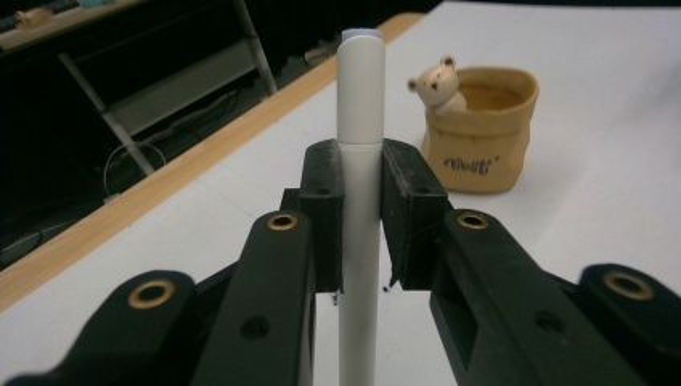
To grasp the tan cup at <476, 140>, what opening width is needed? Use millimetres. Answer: Looks like 74 mm.
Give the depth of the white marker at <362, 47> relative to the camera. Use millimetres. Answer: Somewhere near 88 mm.
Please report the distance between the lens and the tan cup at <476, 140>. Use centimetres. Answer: That's 24.4 cm.
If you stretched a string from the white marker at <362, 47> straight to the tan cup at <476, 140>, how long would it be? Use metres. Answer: Roughly 0.179 m.
